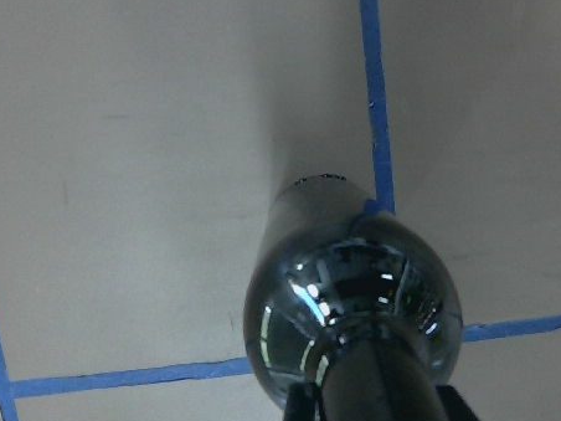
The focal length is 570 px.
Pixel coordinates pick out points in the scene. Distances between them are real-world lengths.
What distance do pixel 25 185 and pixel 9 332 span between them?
3.51 inches

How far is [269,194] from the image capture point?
0.333 metres

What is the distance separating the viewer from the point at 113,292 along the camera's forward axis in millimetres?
347

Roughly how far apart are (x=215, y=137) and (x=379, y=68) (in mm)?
99

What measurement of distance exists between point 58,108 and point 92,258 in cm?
8.7

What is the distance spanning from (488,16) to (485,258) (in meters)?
0.139

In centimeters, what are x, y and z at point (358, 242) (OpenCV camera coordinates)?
(2.6, 1.1, 18.7)

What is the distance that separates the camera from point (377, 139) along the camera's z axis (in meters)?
0.325

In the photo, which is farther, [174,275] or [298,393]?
[174,275]

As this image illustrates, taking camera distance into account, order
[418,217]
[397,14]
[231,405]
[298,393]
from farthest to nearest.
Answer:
[231,405], [418,217], [397,14], [298,393]

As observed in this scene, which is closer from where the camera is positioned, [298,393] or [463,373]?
[298,393]

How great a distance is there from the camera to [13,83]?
32.6 cm

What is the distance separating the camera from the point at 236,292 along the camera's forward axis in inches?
13.57

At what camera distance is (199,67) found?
0.321 metres

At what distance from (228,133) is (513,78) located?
16.4 centimetres

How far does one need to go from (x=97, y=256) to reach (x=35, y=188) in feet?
0.167

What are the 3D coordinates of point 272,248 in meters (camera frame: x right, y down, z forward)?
(-0.003, 0.014, 0.209)

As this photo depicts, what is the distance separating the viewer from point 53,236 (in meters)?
0.342

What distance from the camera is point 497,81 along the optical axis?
316 millimetres

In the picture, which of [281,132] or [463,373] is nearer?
[281,132]

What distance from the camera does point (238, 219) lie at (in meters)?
0.336

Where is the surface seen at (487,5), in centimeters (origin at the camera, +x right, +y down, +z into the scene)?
(11.4, -11.3, 30.8)

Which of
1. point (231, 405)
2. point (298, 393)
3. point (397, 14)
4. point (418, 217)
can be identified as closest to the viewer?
point (298, 393)
